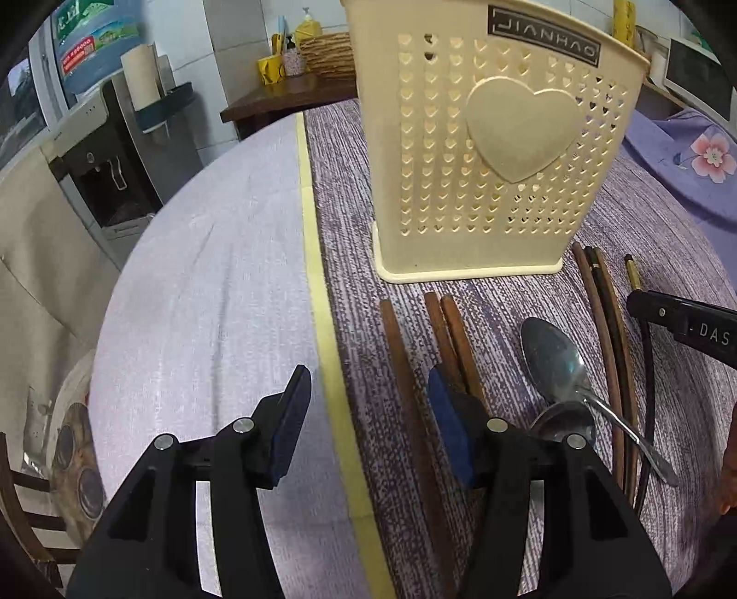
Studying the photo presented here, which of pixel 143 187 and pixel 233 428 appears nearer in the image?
pixel 233 428

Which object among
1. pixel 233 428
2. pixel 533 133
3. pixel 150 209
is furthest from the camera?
pixel 150 209

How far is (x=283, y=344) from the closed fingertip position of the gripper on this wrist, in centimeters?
5.3

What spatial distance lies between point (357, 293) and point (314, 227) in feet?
0.239

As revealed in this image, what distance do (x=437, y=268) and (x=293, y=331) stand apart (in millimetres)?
93

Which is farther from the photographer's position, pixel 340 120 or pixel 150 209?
pixel 150 209

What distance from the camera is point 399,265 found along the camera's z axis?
16.6 centimetres

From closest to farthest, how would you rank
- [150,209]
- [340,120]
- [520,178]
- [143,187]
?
[520,178]
[340,120]
[143,187]
[150,209]

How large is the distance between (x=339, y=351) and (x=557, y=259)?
155 millimetres

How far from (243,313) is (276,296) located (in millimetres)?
24

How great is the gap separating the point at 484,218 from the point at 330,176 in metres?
0.168

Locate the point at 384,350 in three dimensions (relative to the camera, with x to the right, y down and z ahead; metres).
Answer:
(0.008, 0.027, 0.147)

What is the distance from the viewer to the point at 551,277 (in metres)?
0.166

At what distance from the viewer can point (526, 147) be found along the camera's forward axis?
0.097 metres

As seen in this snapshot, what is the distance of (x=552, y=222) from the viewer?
5.31 inches

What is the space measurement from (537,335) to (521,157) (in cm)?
8.9

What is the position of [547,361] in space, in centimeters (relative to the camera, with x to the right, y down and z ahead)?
(9.2, 3.2, 12.3)

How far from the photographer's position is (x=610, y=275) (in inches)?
6.41

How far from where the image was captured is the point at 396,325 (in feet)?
0.506

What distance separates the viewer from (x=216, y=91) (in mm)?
566

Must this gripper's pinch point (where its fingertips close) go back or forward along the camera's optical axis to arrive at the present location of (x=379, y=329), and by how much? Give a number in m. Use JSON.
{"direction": "forward", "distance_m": 0.023}

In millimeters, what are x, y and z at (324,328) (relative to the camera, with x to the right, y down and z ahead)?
(-24, 17, 157)

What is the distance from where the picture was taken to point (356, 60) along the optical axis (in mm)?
75

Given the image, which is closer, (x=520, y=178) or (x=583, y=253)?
(x=520, y=178)

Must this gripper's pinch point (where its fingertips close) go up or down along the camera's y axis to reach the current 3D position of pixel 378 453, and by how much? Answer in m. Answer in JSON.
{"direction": "down", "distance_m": 0.036}

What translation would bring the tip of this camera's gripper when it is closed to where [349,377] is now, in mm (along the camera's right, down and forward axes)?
(-9, 5, 9)

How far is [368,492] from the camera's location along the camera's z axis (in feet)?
0.345
